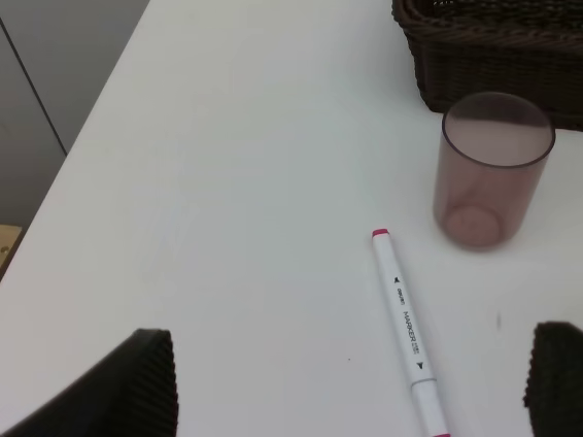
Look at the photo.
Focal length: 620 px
true length of the cup @ 493,169: 10.1 centimeters
camera depth of the marker @ 408,324: 36.1 centimeters
the cup @ 493,169 grasp width: 5.8 centimeters
